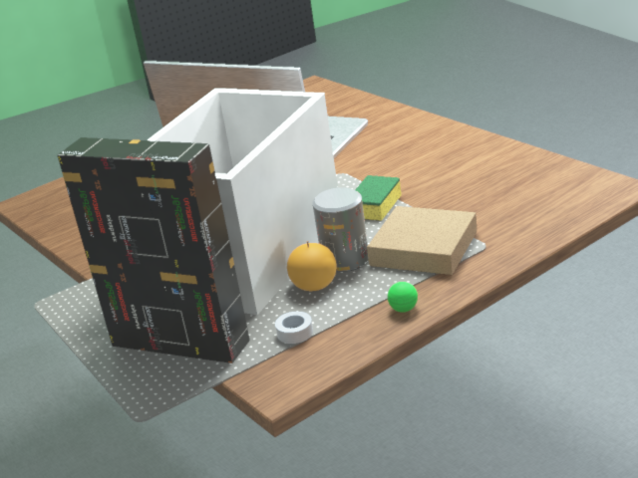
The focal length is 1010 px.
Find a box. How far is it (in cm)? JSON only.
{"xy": [423, 240], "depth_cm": 151.6}
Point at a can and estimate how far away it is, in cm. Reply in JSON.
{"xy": [342, 226], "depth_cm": 149.3}
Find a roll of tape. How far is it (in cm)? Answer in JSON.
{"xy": [294, 333], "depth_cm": 138.1}
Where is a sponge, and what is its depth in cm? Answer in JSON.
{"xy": [379, 195], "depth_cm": 166.3}
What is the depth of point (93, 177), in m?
1.293
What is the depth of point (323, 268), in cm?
146.3
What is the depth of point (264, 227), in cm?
145.6
